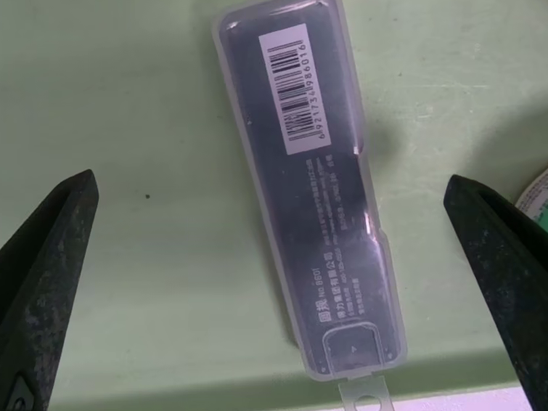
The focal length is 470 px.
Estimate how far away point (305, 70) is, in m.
0.129
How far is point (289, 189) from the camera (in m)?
0.140
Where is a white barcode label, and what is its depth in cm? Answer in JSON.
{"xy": [284, 43], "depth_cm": 12.7}
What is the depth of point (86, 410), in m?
0.186
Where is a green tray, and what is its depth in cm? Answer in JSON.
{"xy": [6, 62], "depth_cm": 14.4}
